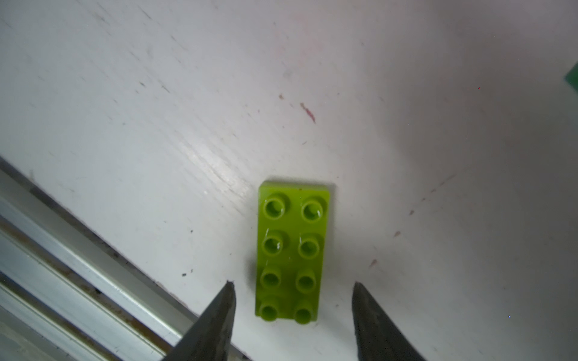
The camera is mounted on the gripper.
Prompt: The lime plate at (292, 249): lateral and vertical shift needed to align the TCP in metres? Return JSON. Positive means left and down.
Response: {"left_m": -0.001, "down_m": -0.018}

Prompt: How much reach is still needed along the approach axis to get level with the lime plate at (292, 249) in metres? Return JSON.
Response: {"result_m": 0.008}

